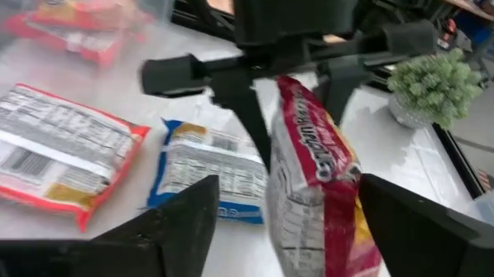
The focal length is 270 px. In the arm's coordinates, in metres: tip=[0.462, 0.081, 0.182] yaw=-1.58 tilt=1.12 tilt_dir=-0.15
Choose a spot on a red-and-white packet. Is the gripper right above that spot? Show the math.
Red-and-white packet: pixel (328, 254)
Going straight down, the gripper lands at: (276, 200)
Error right in the image ≈ 0.023 m
Error up in the image ≈ -0.021 m
Image right, in the arm's axes = (cos(yaw), sin(yaw)) = (cos(-1.58), sin(-1.58)) = (-0.009, -1.000)
Image up, in the arm's axes = (-sin(yaw), cos(yaw)) = (1.000, -0.009)
Move = error right × image right + error up × image up = 0.023 × (-0.009, -1.000) + (-0.021) × (1.000, -0.009) = (-0.021, -0.023) m
Target = tip + move = (0.462, 0.081) + (-0.021, -0.023) = (0.441, 0.058) m
Distance to move = √((-0.021)² + (-0.023)²) = 0.031 m
Lined up (within 0.02 m)? 0.031 ≥ 0.02, so no
